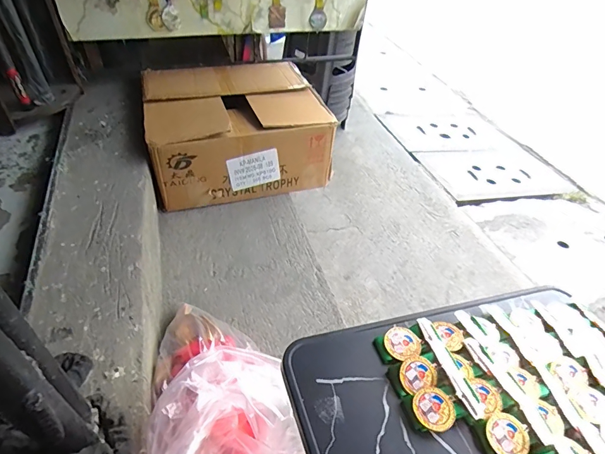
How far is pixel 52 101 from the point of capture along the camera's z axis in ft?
4.18

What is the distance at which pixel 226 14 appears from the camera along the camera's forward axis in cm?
131.9

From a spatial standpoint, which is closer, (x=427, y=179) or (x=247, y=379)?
(x=247, y=379)

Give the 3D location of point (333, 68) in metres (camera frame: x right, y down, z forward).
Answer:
(0.146, -0.755, 1.863)

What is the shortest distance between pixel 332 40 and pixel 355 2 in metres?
0.30

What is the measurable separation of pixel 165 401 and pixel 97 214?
54.5 cm

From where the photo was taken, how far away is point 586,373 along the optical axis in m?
0.42

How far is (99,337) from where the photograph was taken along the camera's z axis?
725 mm

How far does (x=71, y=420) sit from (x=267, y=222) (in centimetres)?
81.9

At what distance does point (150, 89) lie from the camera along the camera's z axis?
1.23 m

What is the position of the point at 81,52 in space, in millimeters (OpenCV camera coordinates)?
(-712, -560, 1230)

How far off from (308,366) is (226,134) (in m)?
0.86

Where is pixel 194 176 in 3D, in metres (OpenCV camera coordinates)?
(-0.329, -0.154, 1.171)

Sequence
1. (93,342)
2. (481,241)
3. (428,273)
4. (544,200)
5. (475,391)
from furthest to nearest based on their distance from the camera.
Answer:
(544,200), (481,241), (428,273), (93,342), (475,391)

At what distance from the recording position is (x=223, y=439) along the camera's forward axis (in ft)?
1.96

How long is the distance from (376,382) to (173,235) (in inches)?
36.05

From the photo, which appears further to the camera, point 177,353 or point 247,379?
point 177,353

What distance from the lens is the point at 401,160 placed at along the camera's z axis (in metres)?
2.05

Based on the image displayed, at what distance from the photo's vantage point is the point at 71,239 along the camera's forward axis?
896mm

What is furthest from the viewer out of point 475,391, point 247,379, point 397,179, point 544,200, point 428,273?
point 544,200

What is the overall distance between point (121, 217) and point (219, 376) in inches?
19.35

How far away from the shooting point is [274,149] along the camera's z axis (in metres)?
1.19

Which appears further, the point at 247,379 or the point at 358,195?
the point at 358,195
